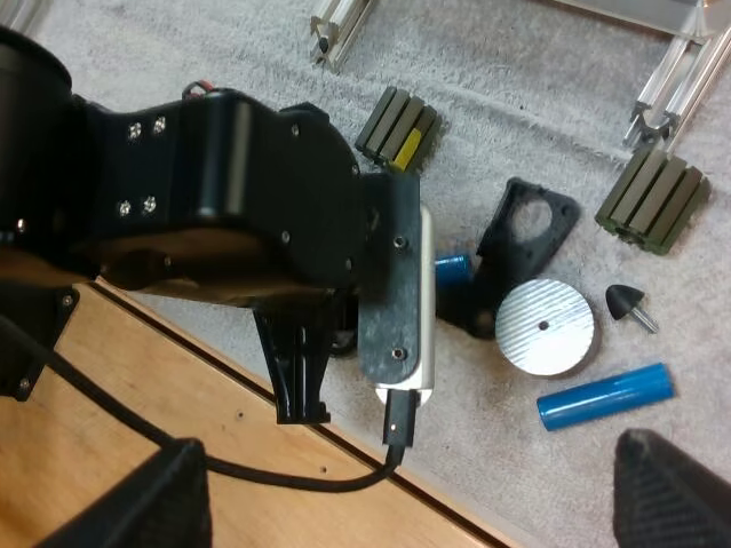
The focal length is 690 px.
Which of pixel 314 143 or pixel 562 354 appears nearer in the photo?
pixel 314 143

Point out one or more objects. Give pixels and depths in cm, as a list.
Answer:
- round silver disc [545,324]: 35.7 cm
- pin [627,303]: 35.5 cm
- loose blue cylinder [605,395]: 35.0 cm

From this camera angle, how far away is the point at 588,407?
353mm

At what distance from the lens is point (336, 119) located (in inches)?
18.69

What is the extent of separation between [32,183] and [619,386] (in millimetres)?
279

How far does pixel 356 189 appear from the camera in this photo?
255 mm

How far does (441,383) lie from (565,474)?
0.08 metres

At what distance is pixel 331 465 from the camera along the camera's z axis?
415 mm

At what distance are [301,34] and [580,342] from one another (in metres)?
0.30

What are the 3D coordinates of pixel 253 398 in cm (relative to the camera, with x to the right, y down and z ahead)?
(-7.2, 8.1, 44.9)

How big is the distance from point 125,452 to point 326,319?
0.24 m

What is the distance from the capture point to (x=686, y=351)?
13.92 inches

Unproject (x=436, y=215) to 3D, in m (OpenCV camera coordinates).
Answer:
(0.044, -0.036, 0.428)

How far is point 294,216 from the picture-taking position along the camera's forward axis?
0.22 metres

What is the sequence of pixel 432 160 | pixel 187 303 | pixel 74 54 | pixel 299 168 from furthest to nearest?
pixel 74 54
pixel 187 303
pixel 432 160
pixel 299 168

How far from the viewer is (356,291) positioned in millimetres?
276

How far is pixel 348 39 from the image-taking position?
0.48 metres

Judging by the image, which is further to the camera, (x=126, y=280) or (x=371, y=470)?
(x=371, y=470)
